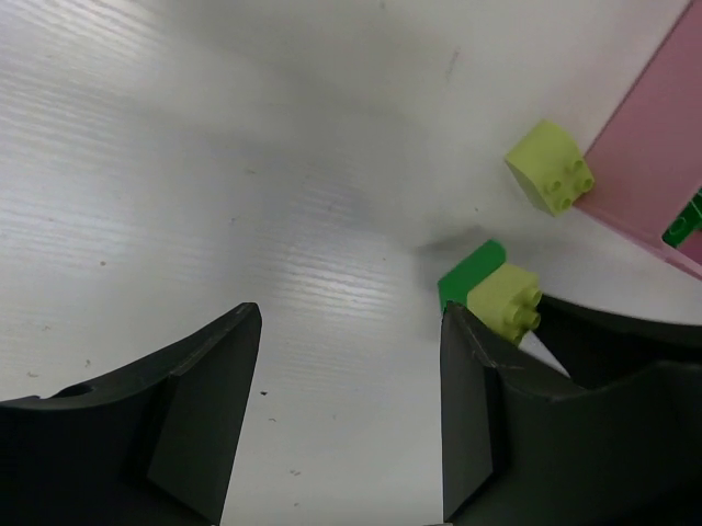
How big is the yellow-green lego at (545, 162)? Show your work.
True size ≈ 4.9 cm
Edge pixels: (524, 137), (575, 199)
Size in pixels = √((575 - 524)² + (199 - 137)²) = 80 px
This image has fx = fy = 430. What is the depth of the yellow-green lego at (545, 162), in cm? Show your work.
Depth = focal length · true size / size in pixels = 430 · 4.9 / 80 = 26.3 cm
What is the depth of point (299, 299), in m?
0.251
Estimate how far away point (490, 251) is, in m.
0.237
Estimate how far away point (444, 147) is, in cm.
23.4
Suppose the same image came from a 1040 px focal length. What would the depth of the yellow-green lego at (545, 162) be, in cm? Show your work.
Depth = focal length · true size / size in pixels = 1040 · 4.9 / 80 = 63.7 cm
